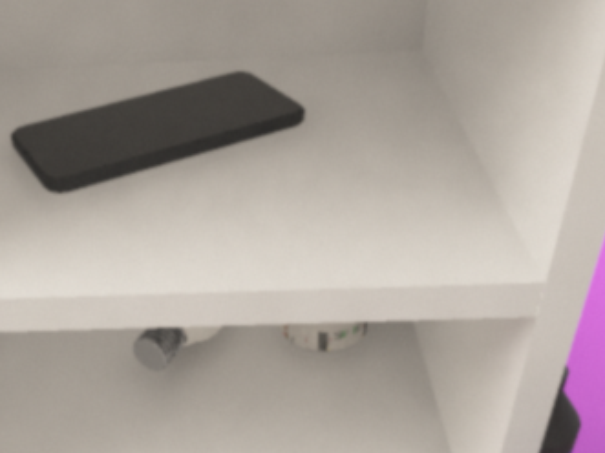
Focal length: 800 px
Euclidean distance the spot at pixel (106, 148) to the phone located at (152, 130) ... 1 inch
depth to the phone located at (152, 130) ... 16 inches
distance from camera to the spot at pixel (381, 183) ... 15 inches
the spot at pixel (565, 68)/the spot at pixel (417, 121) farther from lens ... the spot at pixel (417, 121)
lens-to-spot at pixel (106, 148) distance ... 16 inches
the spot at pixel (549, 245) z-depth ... 13 inches
